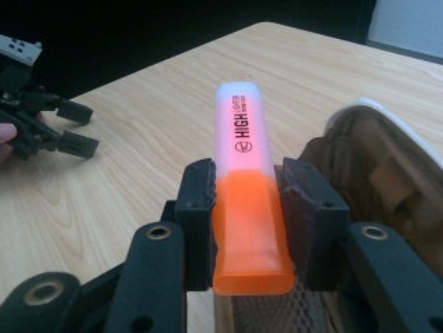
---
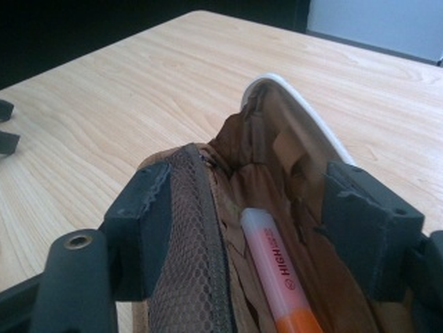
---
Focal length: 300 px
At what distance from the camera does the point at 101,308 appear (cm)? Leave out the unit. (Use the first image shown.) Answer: 6.4
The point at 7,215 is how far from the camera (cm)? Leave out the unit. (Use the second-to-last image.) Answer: 30.1
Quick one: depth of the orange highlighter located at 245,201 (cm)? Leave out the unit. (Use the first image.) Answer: 9.3
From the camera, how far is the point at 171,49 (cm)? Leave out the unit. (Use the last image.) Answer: 49.9
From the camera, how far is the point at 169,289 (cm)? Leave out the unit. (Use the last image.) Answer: 15.7
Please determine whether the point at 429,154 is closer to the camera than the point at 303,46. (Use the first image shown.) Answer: yes
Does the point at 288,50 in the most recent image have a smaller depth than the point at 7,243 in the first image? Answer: no
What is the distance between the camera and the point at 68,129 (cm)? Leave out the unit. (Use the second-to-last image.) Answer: 40.8
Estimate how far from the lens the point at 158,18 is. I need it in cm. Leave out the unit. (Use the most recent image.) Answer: 73.0
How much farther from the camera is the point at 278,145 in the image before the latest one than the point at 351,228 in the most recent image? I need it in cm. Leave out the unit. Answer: 24.4
